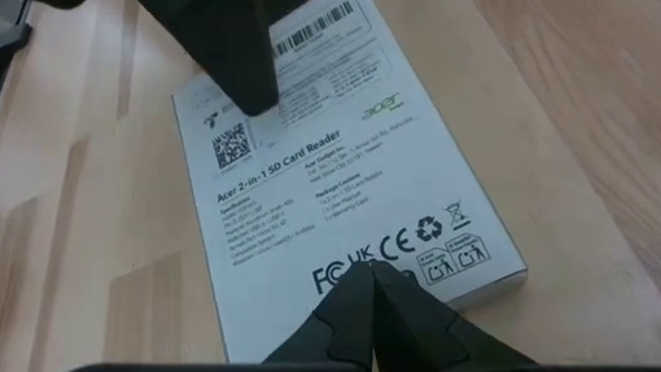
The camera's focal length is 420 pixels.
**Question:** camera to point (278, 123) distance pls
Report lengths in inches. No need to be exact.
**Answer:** That's 5in.

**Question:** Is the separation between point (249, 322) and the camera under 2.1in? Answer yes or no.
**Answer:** no

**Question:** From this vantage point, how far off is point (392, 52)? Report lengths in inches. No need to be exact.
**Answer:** Point (392, 52) sits about 5in away.

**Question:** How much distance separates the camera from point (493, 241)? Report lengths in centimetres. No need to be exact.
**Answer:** 9cm from the camera.

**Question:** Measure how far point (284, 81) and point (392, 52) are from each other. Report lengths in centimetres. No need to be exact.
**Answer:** Straight line: 3cm.

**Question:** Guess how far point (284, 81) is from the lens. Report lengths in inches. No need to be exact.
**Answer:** 5in from the camera.

